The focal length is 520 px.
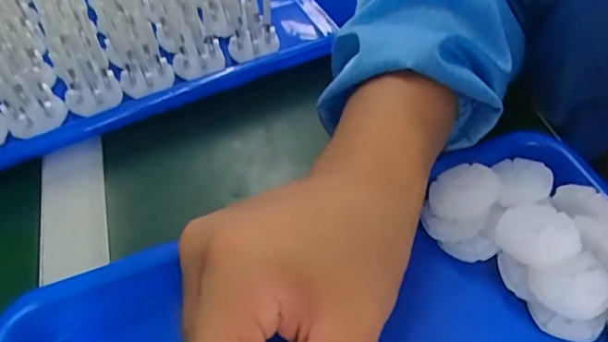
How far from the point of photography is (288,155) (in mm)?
352

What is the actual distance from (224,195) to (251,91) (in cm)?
9.3

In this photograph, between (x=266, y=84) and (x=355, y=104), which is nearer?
(x=355, y=104)

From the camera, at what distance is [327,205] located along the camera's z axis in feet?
0.665

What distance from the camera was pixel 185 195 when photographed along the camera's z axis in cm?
33.3

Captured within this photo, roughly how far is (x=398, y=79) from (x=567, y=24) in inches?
4.81

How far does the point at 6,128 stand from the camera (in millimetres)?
357

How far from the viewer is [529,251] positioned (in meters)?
0.258

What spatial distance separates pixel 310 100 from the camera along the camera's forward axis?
384 mm

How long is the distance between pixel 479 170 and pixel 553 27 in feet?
0.348

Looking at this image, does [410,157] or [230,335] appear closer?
[230,335]

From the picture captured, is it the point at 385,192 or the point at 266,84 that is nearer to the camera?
the point at 385,192

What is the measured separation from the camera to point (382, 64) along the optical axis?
10.56 inches

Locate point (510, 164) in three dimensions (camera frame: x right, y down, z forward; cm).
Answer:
(12.1, -0.4, 30.5)

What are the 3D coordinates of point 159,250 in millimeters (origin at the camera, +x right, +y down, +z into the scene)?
(-76, 42, 273)

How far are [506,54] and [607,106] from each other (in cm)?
7.6

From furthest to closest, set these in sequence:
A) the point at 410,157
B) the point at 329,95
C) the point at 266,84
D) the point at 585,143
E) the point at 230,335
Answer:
the point at 266,84 > the point at 585,143 > the point at 329,95 > the point at 410,157 > the point at 230,335

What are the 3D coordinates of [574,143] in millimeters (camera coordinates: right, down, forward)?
(178, -18, 343)

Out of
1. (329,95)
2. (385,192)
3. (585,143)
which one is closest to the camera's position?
(385,192)

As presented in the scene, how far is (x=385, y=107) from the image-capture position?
26.6 centimetres

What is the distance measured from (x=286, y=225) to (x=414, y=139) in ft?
0.293

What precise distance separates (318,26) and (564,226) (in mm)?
271

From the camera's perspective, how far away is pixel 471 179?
0.290 m
